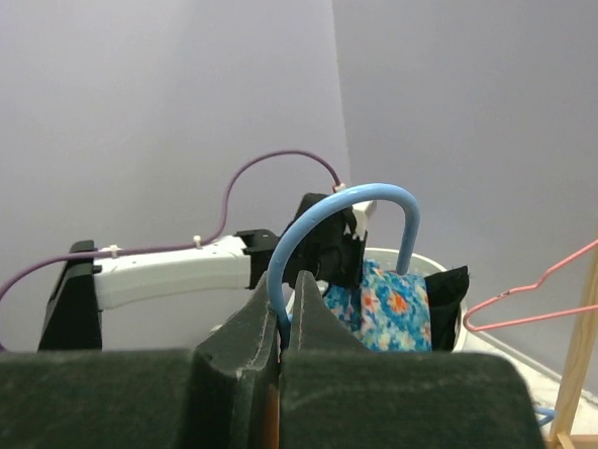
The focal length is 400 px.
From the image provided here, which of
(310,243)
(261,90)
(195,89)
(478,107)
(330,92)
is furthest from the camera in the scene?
(330,92)

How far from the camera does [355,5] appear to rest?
0.848 meters

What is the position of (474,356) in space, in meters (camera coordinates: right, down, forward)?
(0.015, 0.011, 0.033)

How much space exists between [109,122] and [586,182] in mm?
799

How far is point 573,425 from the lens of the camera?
2.124ft

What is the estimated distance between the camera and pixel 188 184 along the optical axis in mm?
831

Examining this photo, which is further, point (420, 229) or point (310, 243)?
point (420, 229)

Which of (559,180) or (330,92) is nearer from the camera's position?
(559,180)

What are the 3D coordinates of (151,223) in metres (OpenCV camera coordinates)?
(-0.300, -0.001, 0.810)

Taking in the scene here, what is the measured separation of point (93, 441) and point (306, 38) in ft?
3.143

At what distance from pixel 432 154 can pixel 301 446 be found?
851 millimetres

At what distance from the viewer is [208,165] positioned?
2.766ft

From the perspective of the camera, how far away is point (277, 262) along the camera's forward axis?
0.401 feet

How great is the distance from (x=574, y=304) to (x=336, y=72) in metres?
0.698

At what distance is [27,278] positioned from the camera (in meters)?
0.708

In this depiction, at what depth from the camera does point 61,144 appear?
2.236ft

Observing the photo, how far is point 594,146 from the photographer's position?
56.7 cm

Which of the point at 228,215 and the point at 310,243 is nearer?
the point at 310,243

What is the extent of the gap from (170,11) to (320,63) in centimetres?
34.9

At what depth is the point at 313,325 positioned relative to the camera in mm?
92

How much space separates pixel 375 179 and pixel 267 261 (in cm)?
56.6

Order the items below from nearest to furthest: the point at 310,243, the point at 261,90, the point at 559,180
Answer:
the point at 310,243
the point at 559,180
the point at 261,90

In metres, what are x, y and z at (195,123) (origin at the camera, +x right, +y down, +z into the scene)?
(-0.208, -0.202, 0.802)
